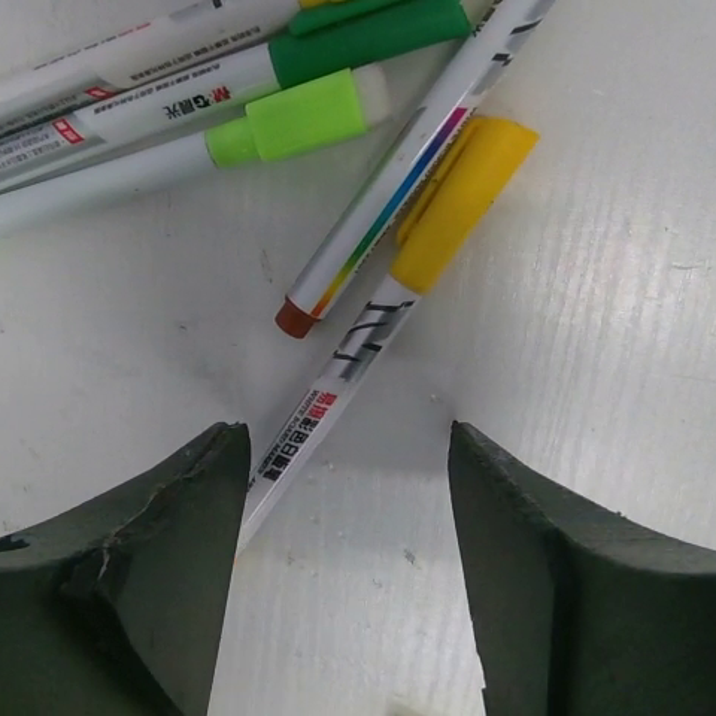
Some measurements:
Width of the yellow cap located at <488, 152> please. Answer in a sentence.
A gripper closing on the yellow cap located at <488, 152> needs an opening of about 0.014 meters.
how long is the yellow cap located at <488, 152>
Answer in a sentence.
Judging from the image, the yellow cap located at <488, 152> is about 0.041 meters long.
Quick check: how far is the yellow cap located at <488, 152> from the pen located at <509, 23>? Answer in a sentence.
Measured point to point, the yellow cap located at <488, 152> and the pen located at <509, 23> are 0.025 meters apart.
